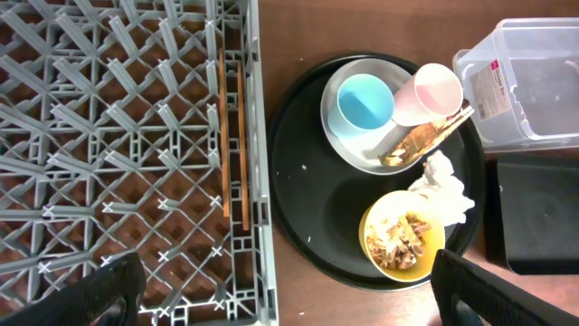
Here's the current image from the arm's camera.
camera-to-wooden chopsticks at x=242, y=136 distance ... 40.6 centimeters
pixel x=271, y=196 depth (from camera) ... 40.6 centimeters
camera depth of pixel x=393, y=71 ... 47.7 centimeters
